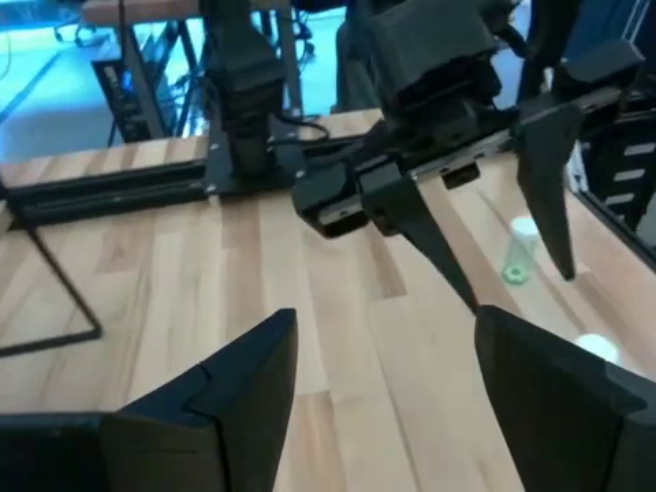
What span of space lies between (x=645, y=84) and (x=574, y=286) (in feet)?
1.478

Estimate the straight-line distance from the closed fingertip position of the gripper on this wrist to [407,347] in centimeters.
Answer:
26.9

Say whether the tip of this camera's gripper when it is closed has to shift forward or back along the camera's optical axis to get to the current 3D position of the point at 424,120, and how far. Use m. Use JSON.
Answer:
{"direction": "forward", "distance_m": 0.114}

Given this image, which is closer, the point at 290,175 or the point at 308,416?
the point at 308,416

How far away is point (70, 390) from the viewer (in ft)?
1.191

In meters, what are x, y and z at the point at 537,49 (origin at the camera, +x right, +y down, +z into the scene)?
(0.247, -0.231, 0.510)

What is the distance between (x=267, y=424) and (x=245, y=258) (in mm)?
395

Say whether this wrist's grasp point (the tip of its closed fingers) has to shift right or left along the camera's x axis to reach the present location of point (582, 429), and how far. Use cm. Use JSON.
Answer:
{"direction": "right", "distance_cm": 2.4}

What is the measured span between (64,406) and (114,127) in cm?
253.4

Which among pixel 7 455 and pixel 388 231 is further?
pixel 388 231

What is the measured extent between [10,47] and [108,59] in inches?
83.03

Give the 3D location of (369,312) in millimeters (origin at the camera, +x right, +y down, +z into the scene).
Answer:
(38, 60, 399)

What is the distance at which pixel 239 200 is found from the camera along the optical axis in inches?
21.73

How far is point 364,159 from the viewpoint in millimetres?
236

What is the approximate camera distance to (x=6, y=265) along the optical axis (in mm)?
492

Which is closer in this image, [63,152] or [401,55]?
[401,55]

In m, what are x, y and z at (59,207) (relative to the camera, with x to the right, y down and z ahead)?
(-0.326, -0.047, 0.548)

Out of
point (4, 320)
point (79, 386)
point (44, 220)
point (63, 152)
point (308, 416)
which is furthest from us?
point (63, 152)

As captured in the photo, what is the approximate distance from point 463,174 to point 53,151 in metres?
2.759

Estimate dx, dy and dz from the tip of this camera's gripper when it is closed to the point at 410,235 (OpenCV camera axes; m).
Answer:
(0.028, -0.025, 0.118)

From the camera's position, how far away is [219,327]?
0.400 meters

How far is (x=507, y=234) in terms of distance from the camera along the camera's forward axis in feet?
1.525

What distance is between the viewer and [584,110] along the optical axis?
22.5 cm

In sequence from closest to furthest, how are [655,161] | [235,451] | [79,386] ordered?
1. [235,451]
2. [79,386]
3. [655,161]

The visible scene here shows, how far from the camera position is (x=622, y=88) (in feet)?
0.692

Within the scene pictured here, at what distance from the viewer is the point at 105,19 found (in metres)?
1.533

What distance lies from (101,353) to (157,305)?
0.207ft
